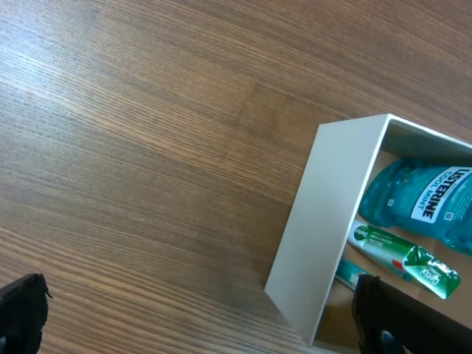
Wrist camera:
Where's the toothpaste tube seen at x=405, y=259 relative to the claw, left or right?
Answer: Right
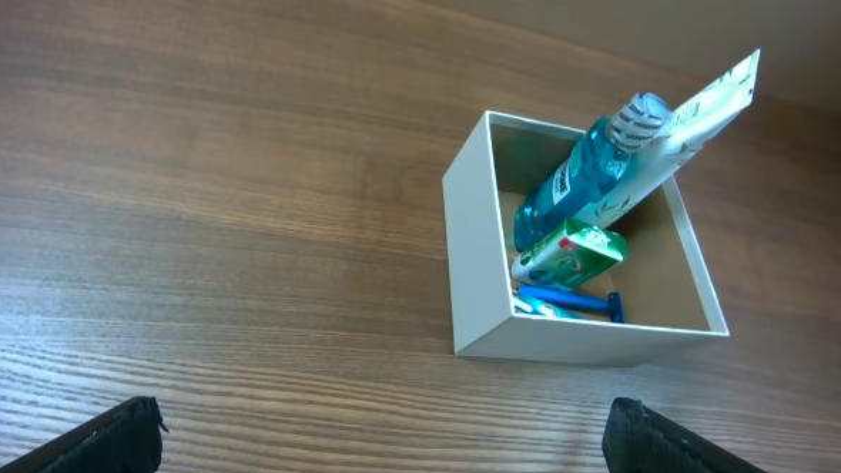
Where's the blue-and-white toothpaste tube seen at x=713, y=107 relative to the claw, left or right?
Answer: Right
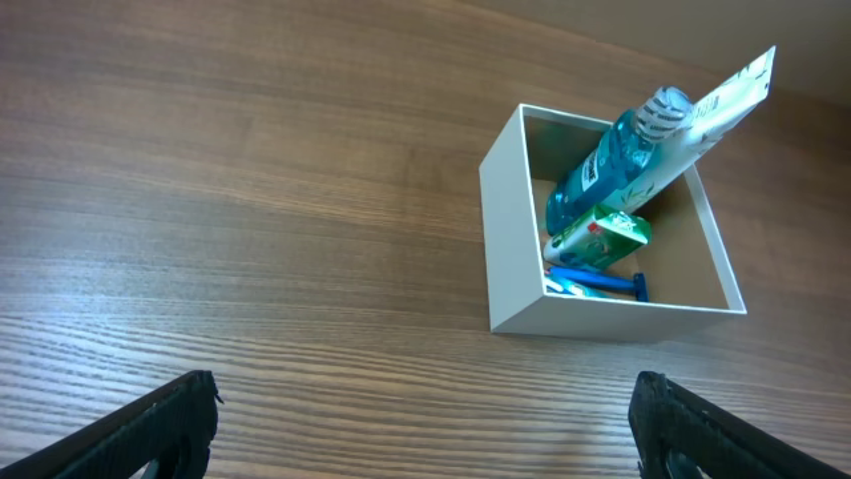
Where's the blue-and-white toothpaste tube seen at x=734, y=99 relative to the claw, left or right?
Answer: Right
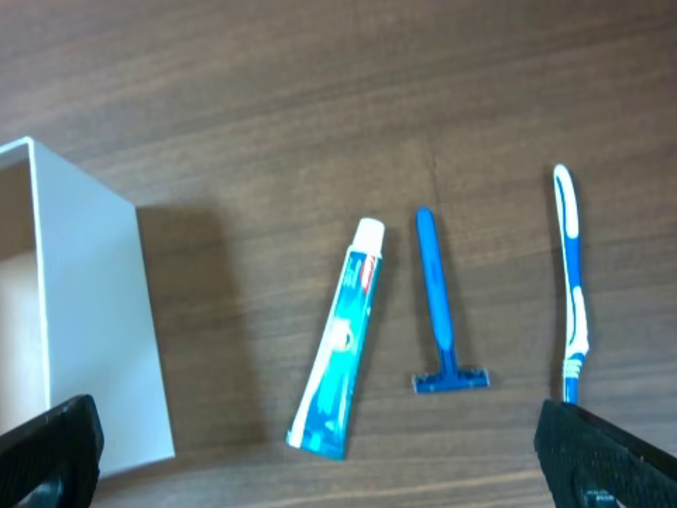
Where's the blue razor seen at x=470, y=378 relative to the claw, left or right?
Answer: Right
